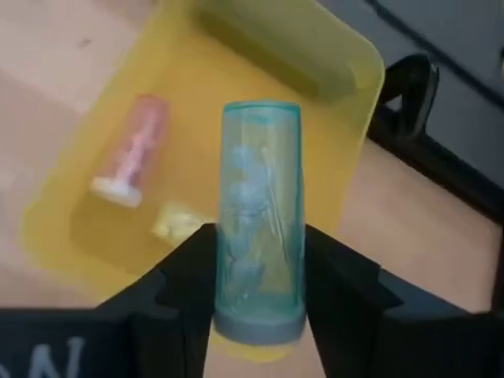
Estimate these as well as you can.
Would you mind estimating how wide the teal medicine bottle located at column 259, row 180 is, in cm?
I'd put it at 2.3 cm.
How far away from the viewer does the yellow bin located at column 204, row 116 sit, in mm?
Depth: 224 mm.
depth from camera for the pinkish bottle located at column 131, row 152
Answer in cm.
Its depth is about 18.7 cm.
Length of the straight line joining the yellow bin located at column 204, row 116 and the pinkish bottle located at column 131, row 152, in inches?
It's about 2.4 in.
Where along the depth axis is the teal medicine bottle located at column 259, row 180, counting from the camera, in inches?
About 3.5 in.
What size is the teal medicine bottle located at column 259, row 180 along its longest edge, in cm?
My estimate is 6.1 cm.
